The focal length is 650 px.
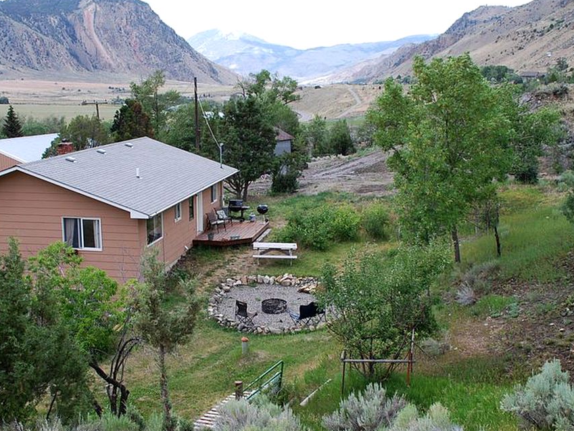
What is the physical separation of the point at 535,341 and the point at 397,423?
5.80 m

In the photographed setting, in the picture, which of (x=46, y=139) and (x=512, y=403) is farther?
(x=46, y=139)

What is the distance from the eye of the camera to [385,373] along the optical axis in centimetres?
1211

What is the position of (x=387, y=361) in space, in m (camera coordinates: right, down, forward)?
(1.80, 2.62, 11.68)

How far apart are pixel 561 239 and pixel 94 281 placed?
12266mm

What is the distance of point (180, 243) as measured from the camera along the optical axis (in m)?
23.9

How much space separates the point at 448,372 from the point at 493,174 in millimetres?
7842

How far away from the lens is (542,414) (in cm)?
851

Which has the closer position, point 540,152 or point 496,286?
point 496,286

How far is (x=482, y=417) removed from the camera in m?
9.28

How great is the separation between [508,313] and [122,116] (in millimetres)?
34322

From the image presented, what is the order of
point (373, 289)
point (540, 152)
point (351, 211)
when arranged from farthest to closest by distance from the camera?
1. point (351, 211)
2. point (540, 152)
3. point (373, 289)

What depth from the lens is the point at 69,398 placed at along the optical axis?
963 centimetres

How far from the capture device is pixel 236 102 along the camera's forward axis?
38.6 m

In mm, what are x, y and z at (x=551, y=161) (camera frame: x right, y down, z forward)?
(13288, -2696, 33925)

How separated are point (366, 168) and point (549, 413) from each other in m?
41.3

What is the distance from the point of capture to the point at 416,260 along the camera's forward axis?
12.7 meters

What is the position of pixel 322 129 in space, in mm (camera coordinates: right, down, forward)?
(3496, -8660, 66580)

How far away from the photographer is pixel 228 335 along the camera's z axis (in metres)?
17.6

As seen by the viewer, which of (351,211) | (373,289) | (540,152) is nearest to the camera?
(373,289)

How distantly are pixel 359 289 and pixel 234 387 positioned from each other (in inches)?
154

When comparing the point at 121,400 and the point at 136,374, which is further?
the point at 136,374

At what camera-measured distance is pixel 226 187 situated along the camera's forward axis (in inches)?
1652
